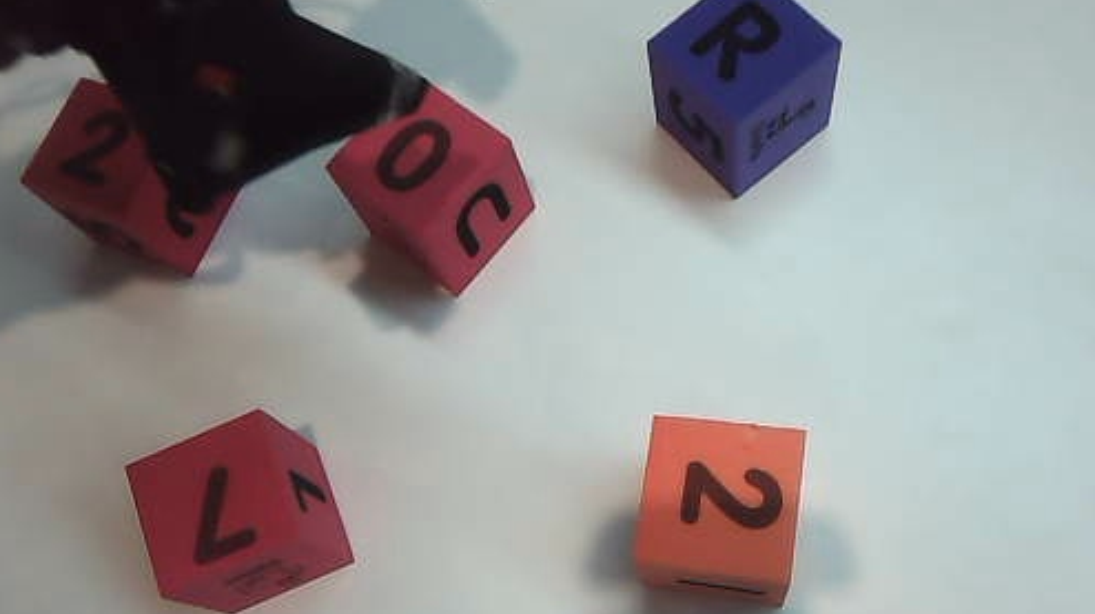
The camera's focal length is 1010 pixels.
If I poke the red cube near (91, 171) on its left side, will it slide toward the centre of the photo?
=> Yes.
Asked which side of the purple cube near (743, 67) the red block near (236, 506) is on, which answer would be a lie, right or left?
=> Right.
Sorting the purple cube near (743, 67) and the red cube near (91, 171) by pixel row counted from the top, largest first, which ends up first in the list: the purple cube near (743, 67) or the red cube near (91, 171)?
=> The red cube.
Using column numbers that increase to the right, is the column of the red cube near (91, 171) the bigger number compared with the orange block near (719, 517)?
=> No.
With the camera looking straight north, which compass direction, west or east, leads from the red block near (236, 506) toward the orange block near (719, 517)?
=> East.
